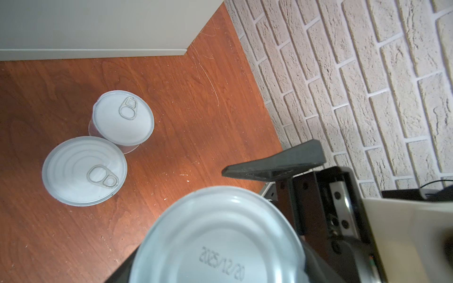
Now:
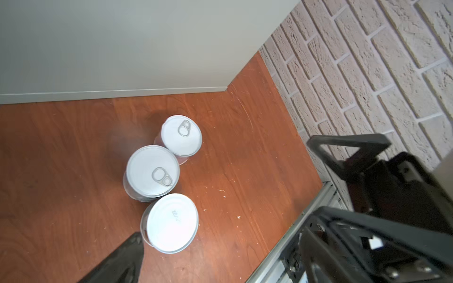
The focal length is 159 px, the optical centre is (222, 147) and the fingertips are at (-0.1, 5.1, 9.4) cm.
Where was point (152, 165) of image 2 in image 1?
[84, 164]
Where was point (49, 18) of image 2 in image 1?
out of view
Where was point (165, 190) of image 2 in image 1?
[109, 193]
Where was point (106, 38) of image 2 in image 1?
out of view
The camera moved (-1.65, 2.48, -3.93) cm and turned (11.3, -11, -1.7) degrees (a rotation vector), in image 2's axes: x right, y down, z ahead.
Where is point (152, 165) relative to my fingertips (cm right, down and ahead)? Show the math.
Same point in image 1: (84, 164)
Lens distortion: small
Without the rotation = (84, 164) rotated by (-11.3, 11, 1.7) degrees = (126, 189)
Disparity in x = 126 - 152 = -26 px
Pixels from centre = 126 - 222 = -96 px
Depth = (focal length · move right - pixels from centre · move ahead) / disparity = (159 · (-1.65) - (-96) · (-3.93)) / (-26) = (-262.35 - 377.28) / (-26) = -639.63 / (-26) = 24.6 cm
Right of the camera ≈ -10.9 cm
Down from the camera ≈ 2.6 cm
From the fingertips = (right, down, depth) - fingertips = (-10.9, 2.6, 24.6) - (-0.1, 5.1, 9.4) = (-10.8, -2.5, 15.2) cm
Between the fingers? no
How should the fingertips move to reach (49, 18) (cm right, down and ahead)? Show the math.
Same point in image 1: out of view, so can't triangulate
Depth by eye ≈ 16.0 cm
Right of the camera ≈ -17.4 cm
Down from the camera ≈ -12.2 cm
From the fingertips = (right, down, depth) - fingertips = (-17.4, -12.2, 16.0) - (-0.1, 5.1, 9.4) = (-17.3, -17.3, 6.6) cm
Between the fingers? no
